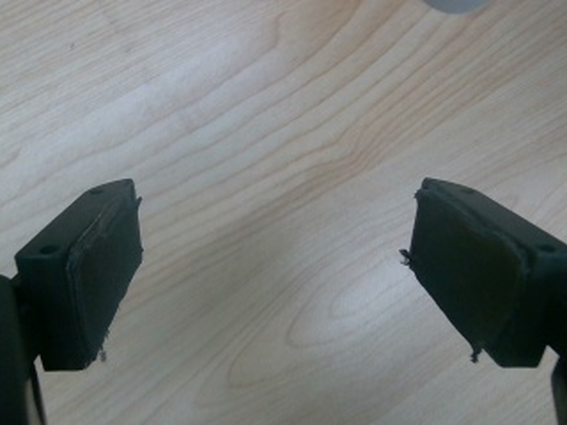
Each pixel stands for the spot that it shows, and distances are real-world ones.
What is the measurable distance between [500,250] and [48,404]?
166mm

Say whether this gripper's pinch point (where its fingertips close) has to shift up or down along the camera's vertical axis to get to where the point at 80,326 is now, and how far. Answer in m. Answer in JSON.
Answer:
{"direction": "down", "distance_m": 0.026}

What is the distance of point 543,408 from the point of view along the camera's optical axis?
0.18m

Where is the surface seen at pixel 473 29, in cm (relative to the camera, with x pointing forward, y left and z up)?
(19.9, -9.5, 9.2)

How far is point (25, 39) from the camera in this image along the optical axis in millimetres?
163

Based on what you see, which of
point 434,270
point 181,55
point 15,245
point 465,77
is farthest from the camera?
point 465,77

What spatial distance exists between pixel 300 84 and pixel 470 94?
3.30 inches

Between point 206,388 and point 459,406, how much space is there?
109mm

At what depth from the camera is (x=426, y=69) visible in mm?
192

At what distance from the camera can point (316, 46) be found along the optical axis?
0.18 meters

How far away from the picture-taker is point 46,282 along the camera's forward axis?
2.61 inches

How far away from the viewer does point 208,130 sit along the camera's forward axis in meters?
0.17

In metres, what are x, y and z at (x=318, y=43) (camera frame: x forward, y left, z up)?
(0.185, -0.016, 0.081)

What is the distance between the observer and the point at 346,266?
0.564 feet

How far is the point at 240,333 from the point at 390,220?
8.3cm

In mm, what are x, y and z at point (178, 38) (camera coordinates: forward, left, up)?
(175, 49, 81)

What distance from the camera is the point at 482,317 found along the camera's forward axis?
83 millimetres

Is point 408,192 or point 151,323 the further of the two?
point 408,192

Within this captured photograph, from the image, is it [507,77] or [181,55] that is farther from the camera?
[507,77]

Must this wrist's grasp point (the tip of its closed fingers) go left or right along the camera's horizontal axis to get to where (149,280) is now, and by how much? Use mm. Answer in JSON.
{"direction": "left", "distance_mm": 52}

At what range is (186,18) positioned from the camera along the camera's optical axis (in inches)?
6.95

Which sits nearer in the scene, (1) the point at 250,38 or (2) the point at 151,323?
(2) the point at 151,323

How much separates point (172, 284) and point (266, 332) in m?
0.04

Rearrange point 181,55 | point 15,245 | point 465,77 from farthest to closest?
point 465,77, point 181,55, point 15,245

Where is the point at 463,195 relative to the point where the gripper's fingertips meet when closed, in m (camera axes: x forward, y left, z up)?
(-0.012, -0.047, -0.001)

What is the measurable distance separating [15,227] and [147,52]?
97 millimetres

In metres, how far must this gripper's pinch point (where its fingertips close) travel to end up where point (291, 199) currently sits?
0.07
